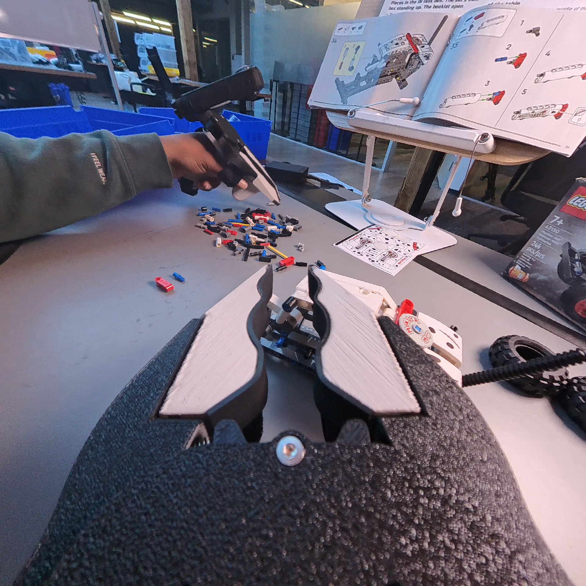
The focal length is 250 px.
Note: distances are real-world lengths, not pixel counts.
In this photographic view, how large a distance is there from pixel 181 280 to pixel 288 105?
598.0 centimetres

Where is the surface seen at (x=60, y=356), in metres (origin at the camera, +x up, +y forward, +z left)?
(-0.052, 0.199, 0.188)

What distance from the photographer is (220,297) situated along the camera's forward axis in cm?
27.5

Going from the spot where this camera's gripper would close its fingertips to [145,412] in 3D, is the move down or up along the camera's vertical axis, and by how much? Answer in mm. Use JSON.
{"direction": "down", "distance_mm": 45}

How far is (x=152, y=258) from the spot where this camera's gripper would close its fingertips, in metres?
0.24

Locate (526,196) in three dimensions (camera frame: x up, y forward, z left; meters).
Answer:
(0.680, 1.732, -1.648)

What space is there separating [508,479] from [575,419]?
24.6cm

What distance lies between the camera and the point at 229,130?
0.38 metres

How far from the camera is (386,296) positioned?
0.17 metres

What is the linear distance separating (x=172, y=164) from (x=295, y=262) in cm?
24.2

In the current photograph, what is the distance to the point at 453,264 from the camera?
38.7 centimetres

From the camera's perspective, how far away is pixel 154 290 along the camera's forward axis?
0.27 meters

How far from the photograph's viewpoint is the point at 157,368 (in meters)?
0.07

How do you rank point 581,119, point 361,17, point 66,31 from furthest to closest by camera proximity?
point 66,31
point 361,17
point 581,119

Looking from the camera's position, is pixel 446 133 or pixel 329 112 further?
pixel 329 112

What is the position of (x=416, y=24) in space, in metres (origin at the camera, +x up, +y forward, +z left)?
(0.372, 0.341, -0.171)

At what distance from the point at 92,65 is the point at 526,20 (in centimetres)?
312.9

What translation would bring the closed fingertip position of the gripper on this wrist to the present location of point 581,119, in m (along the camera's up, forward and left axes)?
(0.174, 0.114, -0.314)

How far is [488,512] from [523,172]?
255.5 cm

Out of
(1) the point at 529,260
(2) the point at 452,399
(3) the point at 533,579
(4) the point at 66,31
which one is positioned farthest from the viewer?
(4) the point at 66,31

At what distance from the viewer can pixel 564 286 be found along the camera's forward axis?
305 mm

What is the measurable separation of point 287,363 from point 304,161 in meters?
4.15

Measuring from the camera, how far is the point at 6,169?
0.27 metres

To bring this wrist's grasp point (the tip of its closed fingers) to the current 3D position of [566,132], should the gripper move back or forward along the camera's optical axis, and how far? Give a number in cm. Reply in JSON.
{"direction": "forward", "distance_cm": 12.1}

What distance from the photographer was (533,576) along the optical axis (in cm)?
3.9

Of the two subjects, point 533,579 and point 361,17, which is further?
point 361,17

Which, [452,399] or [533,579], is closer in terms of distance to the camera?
[533,579]
